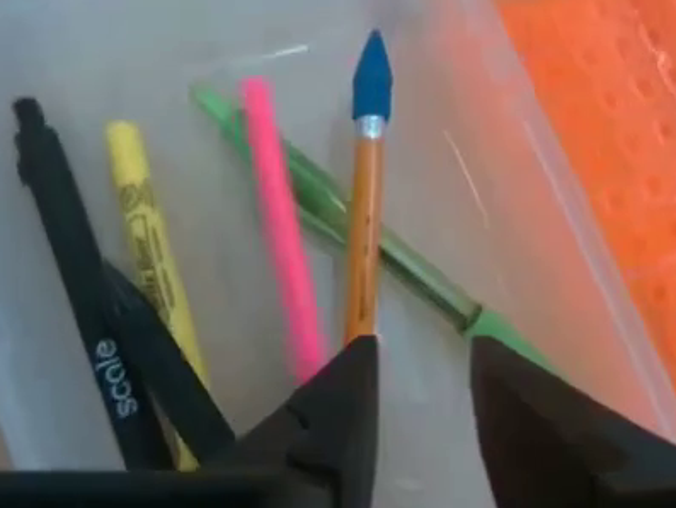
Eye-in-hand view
what is distance of the yellow marker at 152,234 to the camera
A rough figure will do. Answer in a sentence.
Answer: I'd estimate 0.14 m.
For this image, determine the depth of the pink pen at 281,227. A rough figure will do. Answer in a sentence.
Answer: The camera is 0.15 m from the pink pen at 281,227.
What's the depth of the point at 274,382 in this frame? A rough figure will do. Tell me briefly.
Answer: 0.15 m.
What's the spatial distance between the green pen at 416,270 and the black pen at 74,277? A rough figure will do. Tell me briefly.
Answer: Around 0.09 m.
Find the distance between the black pen at 74,277 and the camera. A rough figure will do. Answer in a sentence.
Answer: It's roughly 0.14 m from the lens.
